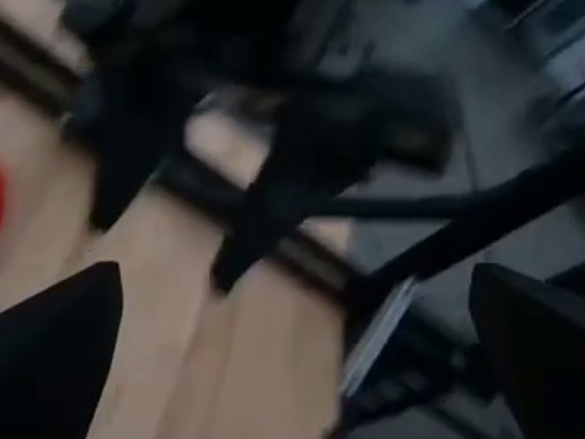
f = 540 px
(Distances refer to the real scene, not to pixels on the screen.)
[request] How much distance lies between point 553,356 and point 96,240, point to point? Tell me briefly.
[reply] Close to 494 mm.
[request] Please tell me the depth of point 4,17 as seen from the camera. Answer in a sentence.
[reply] The depth is 571 mm.
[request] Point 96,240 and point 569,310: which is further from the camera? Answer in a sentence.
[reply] The farther one is point 96,240.
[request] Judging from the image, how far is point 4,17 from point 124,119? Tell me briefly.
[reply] Estimated: 459 mm.
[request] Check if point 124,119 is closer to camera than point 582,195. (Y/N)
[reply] Y
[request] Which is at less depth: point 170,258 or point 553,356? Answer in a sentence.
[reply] Point 553,356 is closer.
